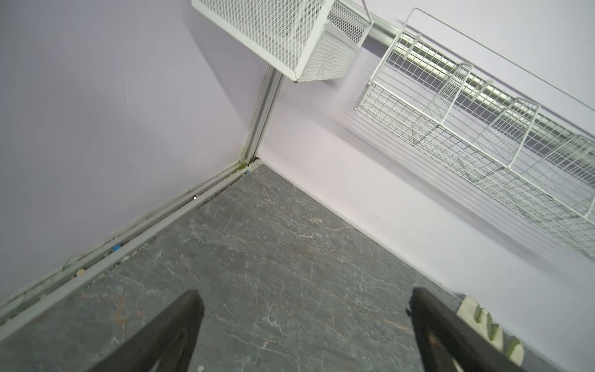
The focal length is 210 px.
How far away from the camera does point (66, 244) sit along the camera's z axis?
10.90 inches

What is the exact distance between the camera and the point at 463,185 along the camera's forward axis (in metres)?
0.475

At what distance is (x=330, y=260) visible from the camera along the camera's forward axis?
45.0 cm

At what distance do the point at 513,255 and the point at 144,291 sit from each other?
0.747 meters

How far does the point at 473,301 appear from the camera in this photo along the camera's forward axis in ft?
1.767

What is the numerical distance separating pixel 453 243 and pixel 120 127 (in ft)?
2.298

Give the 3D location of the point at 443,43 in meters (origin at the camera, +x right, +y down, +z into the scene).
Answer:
(0.264, -0.242, 0.370)

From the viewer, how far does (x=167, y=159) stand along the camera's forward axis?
35.4 cm

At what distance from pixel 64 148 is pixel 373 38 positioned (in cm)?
49.3

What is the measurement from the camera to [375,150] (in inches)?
20.12

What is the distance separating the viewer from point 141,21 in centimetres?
21.9

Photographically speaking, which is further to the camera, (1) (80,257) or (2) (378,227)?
(2) (378,227)

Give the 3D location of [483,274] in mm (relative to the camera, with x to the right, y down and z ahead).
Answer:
(478, 212, 528)

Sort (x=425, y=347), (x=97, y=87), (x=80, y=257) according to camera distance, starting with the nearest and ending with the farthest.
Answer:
(x=425, y=347), (x=97, y=87), (x=80, y=257)

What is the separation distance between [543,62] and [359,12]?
12.05 inches

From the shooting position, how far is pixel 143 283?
0.282m

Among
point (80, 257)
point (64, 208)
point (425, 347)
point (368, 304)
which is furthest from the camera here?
point (368, 304)

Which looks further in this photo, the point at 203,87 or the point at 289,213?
the point at 289,213

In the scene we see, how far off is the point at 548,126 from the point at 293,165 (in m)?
0.510

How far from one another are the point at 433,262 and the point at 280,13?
2.074 ft

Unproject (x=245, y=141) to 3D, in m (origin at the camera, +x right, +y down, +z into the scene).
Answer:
(-0.141, -0.116, 0.577)

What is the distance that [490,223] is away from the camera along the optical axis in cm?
48.4

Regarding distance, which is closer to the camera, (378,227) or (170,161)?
(170,161)
